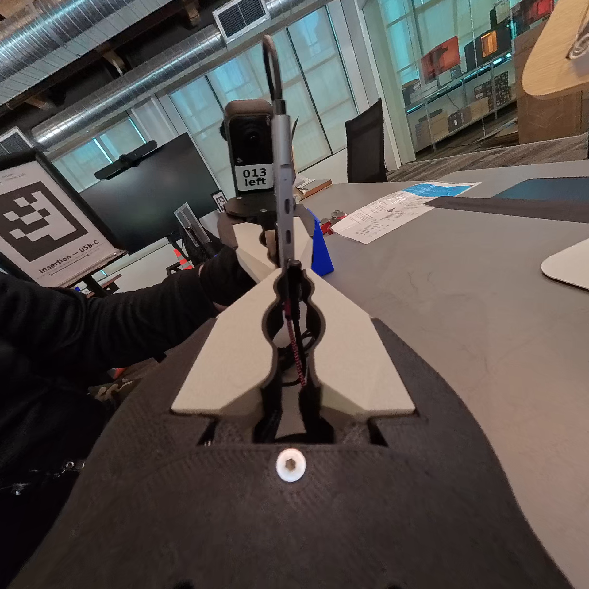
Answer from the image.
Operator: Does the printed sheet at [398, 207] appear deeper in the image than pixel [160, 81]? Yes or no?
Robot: No
